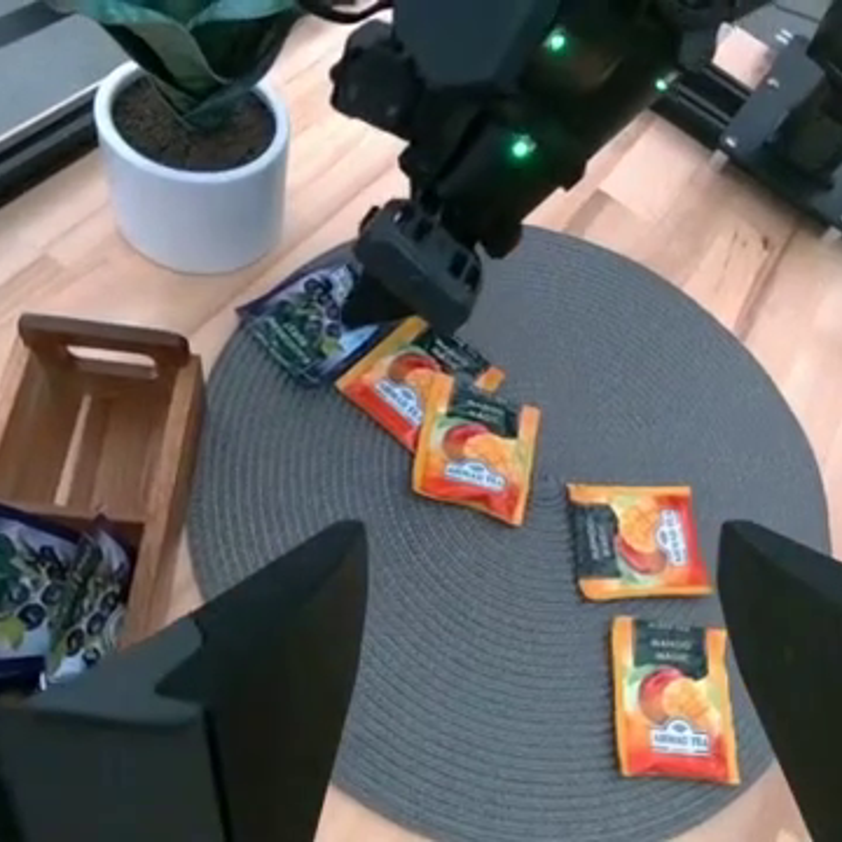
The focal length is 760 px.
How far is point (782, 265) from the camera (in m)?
0.572
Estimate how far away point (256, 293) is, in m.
0.436
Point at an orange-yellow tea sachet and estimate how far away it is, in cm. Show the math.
Position in the image: (672, 702)
Opposite edges: (671, 627), (679, 776)
Size in pixels = √((679 − 671)² + (776 − 627)²) = 149 px
True size ≈ 7.3 cm
Distance = focal length × true size ÷ size in pixels = 760 × 7.3 ÷ 149 = 37.2 cm
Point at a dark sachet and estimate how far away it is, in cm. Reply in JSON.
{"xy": [293, 316], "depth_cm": 42.7}
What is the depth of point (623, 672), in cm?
38.2
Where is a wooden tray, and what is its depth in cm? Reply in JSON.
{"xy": [85, 457], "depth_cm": 35.9}
